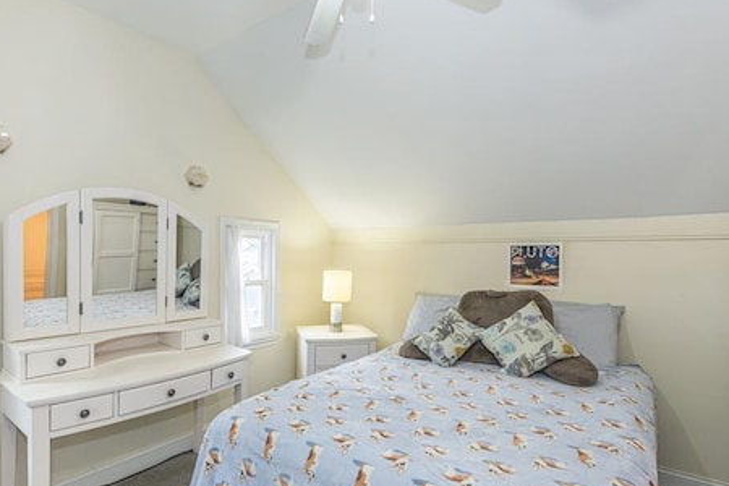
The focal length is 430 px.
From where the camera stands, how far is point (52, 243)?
211 cm

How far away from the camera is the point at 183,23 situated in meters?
2.45

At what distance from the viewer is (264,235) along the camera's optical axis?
135 inches

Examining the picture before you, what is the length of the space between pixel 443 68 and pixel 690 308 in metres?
2.02

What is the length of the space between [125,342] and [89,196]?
34.9 inches

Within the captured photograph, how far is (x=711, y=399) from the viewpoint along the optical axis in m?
2.55

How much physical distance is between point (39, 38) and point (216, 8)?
88 centimetres

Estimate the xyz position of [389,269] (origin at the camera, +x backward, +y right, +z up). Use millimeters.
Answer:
(-3762, 207, -241)

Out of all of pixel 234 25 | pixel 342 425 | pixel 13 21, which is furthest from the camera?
pixel 234 25

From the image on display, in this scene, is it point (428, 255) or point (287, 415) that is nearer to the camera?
point (287, 415)

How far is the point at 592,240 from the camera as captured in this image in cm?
294

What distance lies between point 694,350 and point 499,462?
192 centimetres

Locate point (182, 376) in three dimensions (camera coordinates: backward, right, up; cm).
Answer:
(-217, -95, -70)

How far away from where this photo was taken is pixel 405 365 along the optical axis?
8.46 ft

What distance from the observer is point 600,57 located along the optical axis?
208 centimetres

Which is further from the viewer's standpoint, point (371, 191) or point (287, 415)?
point (371, 191)

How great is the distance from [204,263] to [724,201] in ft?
10.2

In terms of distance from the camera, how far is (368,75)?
254 centimetres

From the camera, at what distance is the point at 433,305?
311 centimetres

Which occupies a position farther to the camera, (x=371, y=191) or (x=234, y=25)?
(x=371, y=191)

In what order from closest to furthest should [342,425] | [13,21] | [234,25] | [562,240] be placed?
1. [342,425]
2. [13,21]
3. [234,25]
4. [562,240]

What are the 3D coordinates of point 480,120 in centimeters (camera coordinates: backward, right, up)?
(-257, 66, 70)

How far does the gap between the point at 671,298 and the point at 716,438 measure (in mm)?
818
